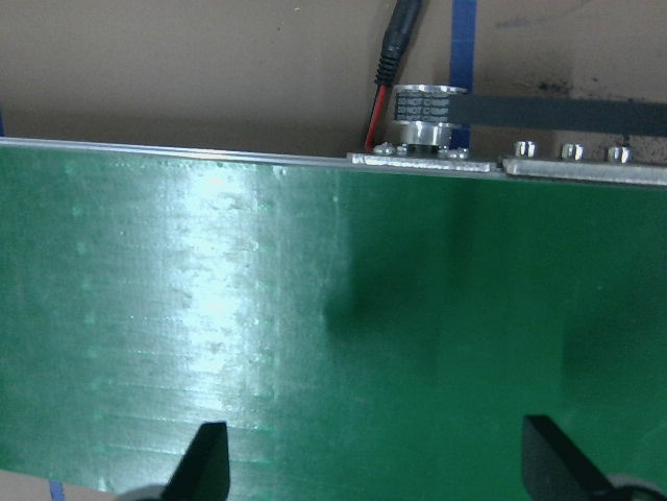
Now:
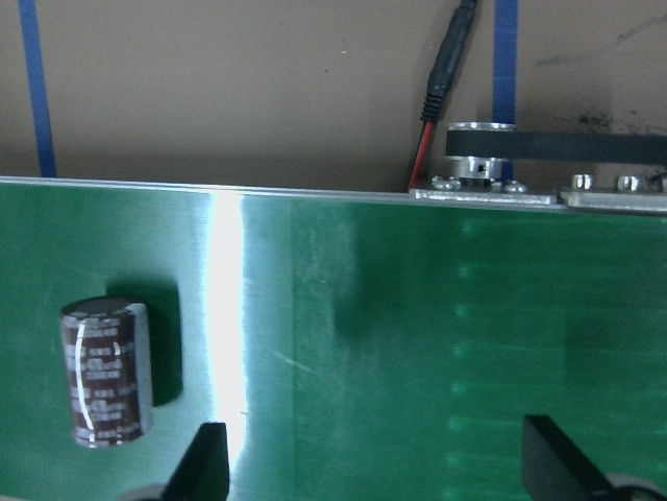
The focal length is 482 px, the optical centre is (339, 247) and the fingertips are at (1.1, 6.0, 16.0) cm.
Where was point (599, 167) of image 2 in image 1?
[557, 136]
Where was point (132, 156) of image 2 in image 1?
[86, 116]
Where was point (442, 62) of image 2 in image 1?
[397, 21]
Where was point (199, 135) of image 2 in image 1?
[152, 95]
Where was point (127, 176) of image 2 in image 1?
[84, 138]
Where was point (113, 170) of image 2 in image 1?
[67, 131]
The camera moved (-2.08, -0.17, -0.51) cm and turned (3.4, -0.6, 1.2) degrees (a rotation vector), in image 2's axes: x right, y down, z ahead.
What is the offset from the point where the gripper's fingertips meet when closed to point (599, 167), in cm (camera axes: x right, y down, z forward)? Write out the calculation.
In image 1: (557, 136)
Lens distortion: small
Without the rotation = (557, 136) rotated by (-3.4, 0.6, -1.2) degrees = (558, 161)
Disparity in x = 558 - 599 = -41 px
Pixels from centre = 558 - 339 = 219 px
Depth = (focal length * move right - pixels from centre * move ahead) / disparity = (482 * (-2.08) - 219 * (-0.51)) / (-41) = (-1002.56 - (-111.69)) / (-41) = -890.87 / (-41) = 21.7 cm
Right of the camera = (x - centre x) * depth / focal length = (599 - 339) * 21.7 / 482 = 11.7 cm
Down from the camera = (y - centre y) * depth / focal length = (167 - 247) * 21.7 / 482 = -3.6 cm
Offset = (right, down, depth) - fingertips = (11.7, -3.6, 21.7) - (1.1, 6.0, 16.0) = (10.6, -9.6, 5.7) cm
Would the fingertips close on that exact spot? no
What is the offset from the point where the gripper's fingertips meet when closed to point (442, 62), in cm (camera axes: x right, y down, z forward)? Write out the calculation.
In image 1: (397, 21)
Lens distortion: small
Without the rotation = (397, 21) rotated by (-3.4, 0.6, -1.2) degrees = (396, 54)
Disparity in x = 396 - 442 = -46 px
Pixels from centre = 396 - 339 = 57 px
Depth = (focal length * move right - pixels from centre * move ahead) / disparity = (482 * (-2.08) - 57 * (-0.51)) / (-46) = (-1002.56 - (-29.07)) / (-46) = -973.49 / (-46) = 21.2 cm
Right of the camera = (x - centre x) * depth / focal length = (442 - 339) * 21.2 / 482 = 4.5 cm
Down from the camera = (y - centre y) * depth / focal length = (62 - 247) * 21.2 / 482 = -8.1 cm
Offset = (right, down, depth) - fingertips = (4.5, -8.1, 21.2) - (1.1, 6.0, 16.0) = (3.4, -14.1, 5.2) cm
Would the fingertips close on that exact spot? no
